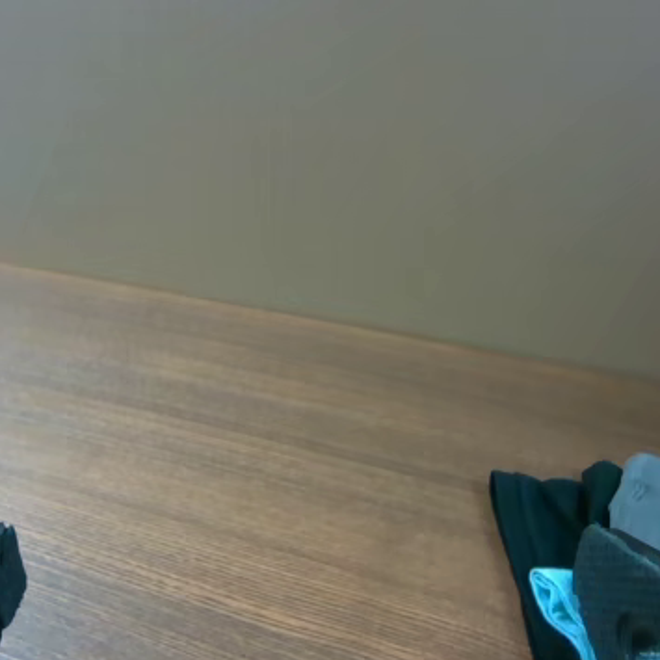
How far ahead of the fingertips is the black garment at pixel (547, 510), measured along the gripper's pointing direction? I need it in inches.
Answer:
8.8 in
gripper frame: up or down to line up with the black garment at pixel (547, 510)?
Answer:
down
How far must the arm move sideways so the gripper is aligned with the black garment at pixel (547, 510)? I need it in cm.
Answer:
15.3 cm to the right
